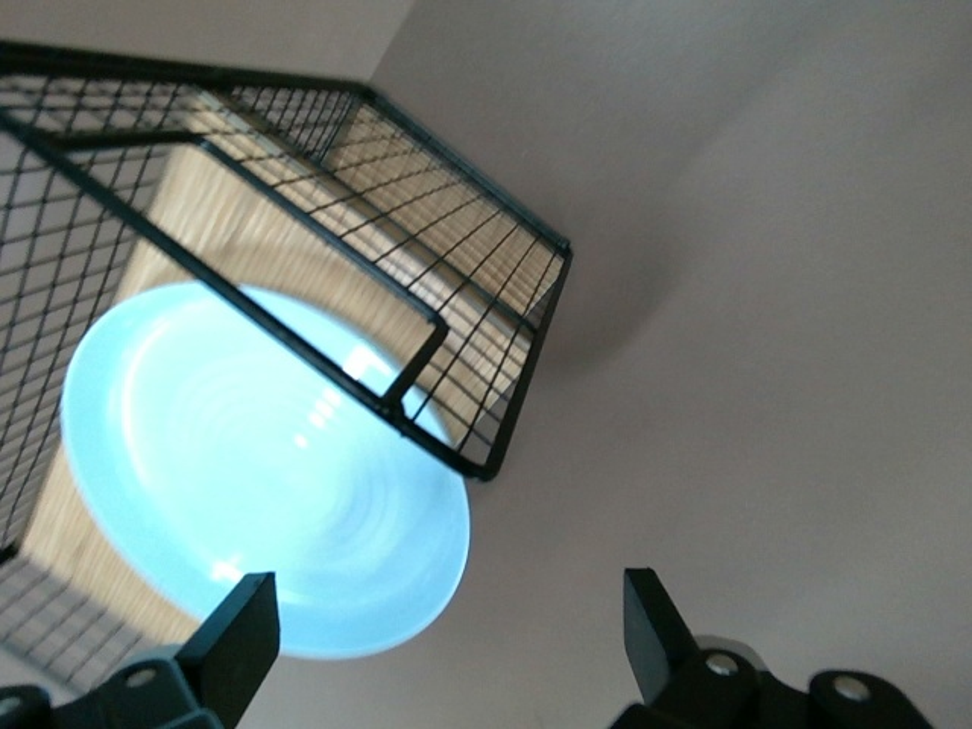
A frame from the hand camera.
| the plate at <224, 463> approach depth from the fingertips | 100 mm |
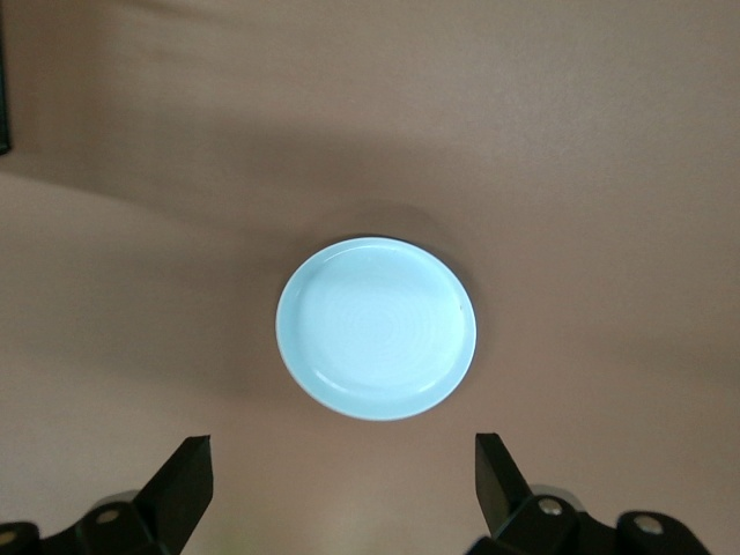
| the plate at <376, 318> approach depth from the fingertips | 262 mm |
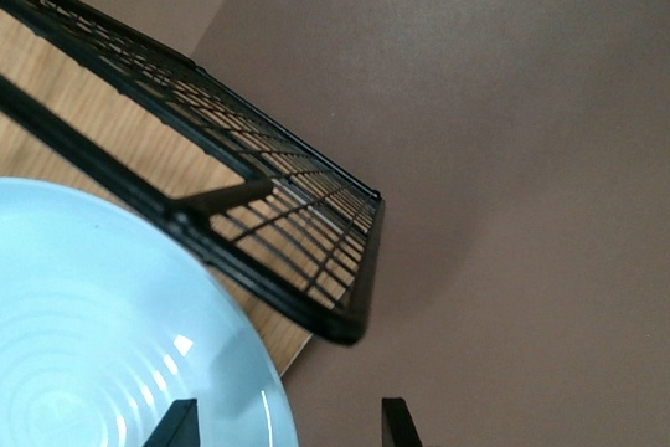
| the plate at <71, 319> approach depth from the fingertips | 5 mm |
